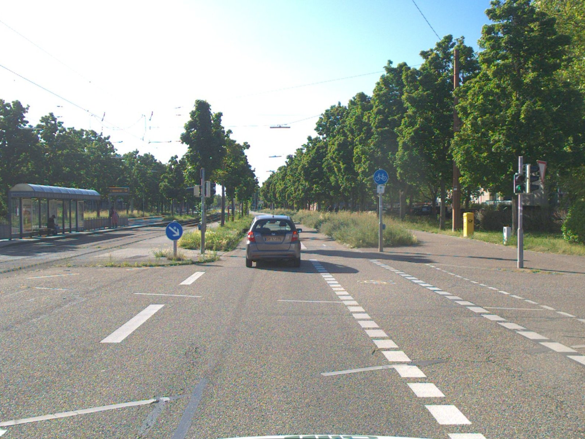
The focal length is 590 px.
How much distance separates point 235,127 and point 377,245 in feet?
76.9

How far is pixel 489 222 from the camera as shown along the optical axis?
1841 inches

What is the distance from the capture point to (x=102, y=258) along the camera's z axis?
20.6 meters

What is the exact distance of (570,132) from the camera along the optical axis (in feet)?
86.7

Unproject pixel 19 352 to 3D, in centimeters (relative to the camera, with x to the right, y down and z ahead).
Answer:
(-315, 147, 687)

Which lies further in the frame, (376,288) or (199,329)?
(376,288)

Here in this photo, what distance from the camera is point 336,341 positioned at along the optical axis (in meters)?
7.37

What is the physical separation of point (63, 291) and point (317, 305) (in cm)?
542

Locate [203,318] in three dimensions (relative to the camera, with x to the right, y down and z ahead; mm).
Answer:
(-1382, 1457, 9147)

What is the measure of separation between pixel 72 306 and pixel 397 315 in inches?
214

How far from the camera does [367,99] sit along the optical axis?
62104 millimetres

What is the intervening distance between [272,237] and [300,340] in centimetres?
964

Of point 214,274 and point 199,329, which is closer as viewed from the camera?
point 199,329

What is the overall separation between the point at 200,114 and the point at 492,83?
13.7 metres

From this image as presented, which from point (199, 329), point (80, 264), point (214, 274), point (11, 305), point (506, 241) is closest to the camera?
point (199, 329)

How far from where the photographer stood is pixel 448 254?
2220 cm

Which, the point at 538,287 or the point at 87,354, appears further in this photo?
the point at 538,287

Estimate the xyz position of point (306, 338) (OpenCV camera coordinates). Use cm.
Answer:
(18, 146, 760)

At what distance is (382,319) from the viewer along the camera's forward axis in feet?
29.3

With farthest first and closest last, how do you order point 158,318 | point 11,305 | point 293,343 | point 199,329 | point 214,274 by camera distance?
point 214,274 → point 11,305 → point 158,318 → point 199,329 → point 293,343

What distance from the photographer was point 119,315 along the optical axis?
9.29 meters

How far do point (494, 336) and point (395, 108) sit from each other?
139ft

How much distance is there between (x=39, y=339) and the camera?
7520 mm
